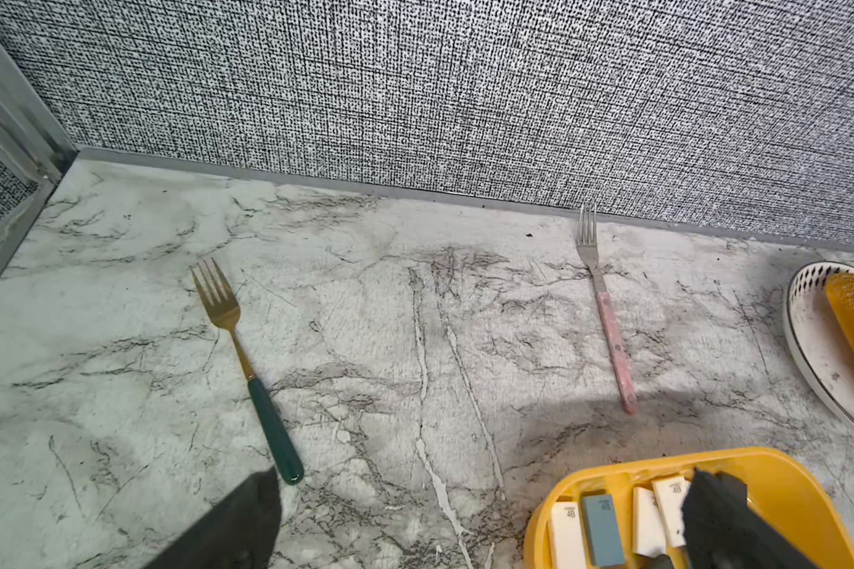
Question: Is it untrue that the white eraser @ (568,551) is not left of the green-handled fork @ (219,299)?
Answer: no

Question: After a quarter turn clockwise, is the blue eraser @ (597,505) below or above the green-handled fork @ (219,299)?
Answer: below

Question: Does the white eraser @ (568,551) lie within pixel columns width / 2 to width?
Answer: yes

